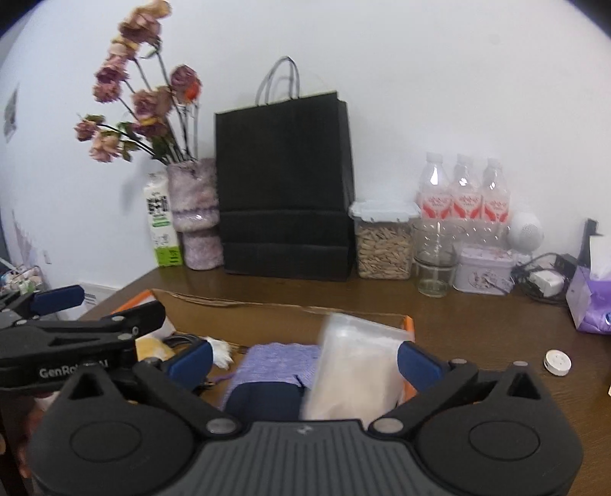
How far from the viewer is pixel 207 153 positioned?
60.3 centimetres

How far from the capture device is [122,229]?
792 millimetres

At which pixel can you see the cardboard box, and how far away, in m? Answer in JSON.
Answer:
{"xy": [267, 307], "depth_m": 0.300}

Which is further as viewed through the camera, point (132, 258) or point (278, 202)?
point (132, 258)

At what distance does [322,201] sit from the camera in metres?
0.462

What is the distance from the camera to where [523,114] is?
0.369 meters

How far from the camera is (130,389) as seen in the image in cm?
7.3

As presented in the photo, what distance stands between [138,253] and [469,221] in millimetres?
913

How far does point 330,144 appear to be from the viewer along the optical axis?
41.8 centimetres

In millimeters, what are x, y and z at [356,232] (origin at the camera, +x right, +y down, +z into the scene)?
(85, -72, 473)

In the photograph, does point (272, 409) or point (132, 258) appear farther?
point (132, 258)

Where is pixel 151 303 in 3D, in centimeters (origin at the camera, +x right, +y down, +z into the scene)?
(-9.8, 1.8, 16.1)

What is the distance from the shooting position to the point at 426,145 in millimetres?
469

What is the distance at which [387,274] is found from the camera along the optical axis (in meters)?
0.487

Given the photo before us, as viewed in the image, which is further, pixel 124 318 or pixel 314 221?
pixel 314 221

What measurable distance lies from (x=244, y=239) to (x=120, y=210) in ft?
1.816

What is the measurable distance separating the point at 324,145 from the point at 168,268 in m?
0.459

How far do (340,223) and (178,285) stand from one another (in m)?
0.342
